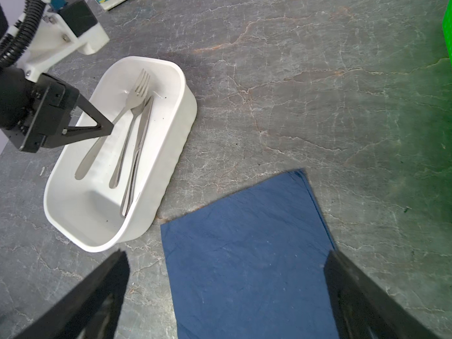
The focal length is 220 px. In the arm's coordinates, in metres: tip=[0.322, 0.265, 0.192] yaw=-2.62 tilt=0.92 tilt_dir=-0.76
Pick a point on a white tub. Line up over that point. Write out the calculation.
White tub: pixel (180, 132)
Where the gripper would land: (278, 246)
Offset right in the image ≈ -0.117 m
Offset up in the image ≈ 0.136 m
Image right, in the arm's axes = (cos(yaw), sin(yaw)) = (cos(-2.62), sin(-2.62)) = (-0.867, -0.498)
Image up, in the arm's axes = (-sin(yaw), cos(yaw)) = (0.498, -0.867)
Move = offset right × image right + offset up × image up = -0.117 × (-0.867, -0.498) + 0.136 × (0.498, -0.867) = (0.169, -0.060) m
Target = tip + move = (0.322, 0.265) + (0.169, -0.060) = (0.491, 0.205) m
Distance to move = √(0.169² + (-0.060)²) = 0.179 m
Lined up before the move (within 0.02 m)? 0.179 ≥ 0.02, so no
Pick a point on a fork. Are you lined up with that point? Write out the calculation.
Fork: pixel (136, 93)
Where the gripper would land: (278, 246)
Offset right in the image ≈ -0.222 m
Offset up in the image ≈ 0.230 m
Image right, in the arm's axes = (cos(yaw), sin(yaw)) = (cos(-2.62), sin(-2.62)) = (-0.867, -0.498)
Image up, in the arm's axes = (-sin(yaw), cos(yaw)) = (0.498, -0.867)
Move = offset right × image right + offset up × image up = -0.222 × (-0.867, -0.498) + 0.230 × (0.498, -0.867) = (0.307, -0.089) m
Target = tip + move = (0.322, 0.265) + (0.307, -0.089) = (0.629, 0.176) m
Distance to move = √(0.307² + (-0.089)²) = 0.320 m
Lined up (within 0.02 m)? 0.320 ≥ 0.02, so no
